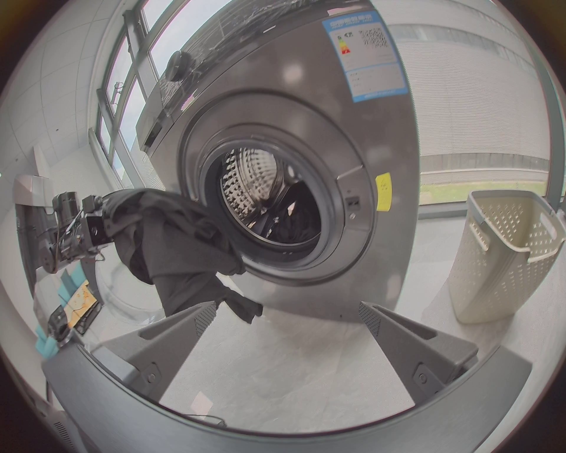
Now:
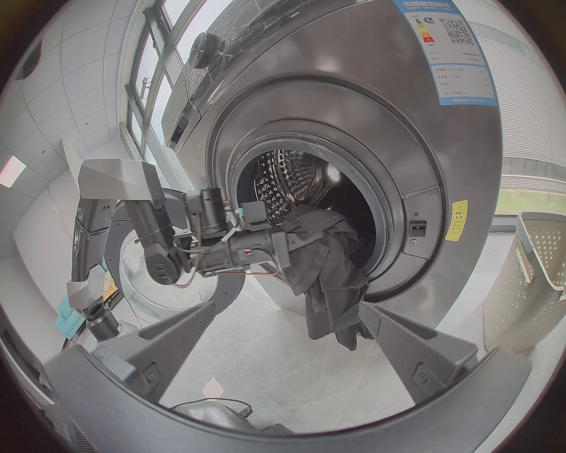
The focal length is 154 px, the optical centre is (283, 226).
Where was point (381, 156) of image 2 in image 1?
[314, 148]
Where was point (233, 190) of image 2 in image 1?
[201, 188]
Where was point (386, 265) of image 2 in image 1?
[335, 242]
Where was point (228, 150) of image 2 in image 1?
[196, 151]
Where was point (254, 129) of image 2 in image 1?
[217, 132]
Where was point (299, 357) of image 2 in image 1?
[277, 348]
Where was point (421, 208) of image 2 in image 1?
[352, 186]
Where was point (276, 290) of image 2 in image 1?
[248, 285]
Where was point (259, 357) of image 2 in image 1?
[238, 354]
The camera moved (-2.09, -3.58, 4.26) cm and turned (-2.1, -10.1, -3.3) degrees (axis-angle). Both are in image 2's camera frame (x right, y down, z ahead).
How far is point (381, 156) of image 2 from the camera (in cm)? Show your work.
Same point in image 1: (314, 148)
Lens distortion: too large to triangulate
Depth ≈ 13.2 cm
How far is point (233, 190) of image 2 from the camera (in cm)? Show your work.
Same point in image 1: (201, 188)
Lens distortion: too large to triangulate
Depth ≈ 30.1 cm
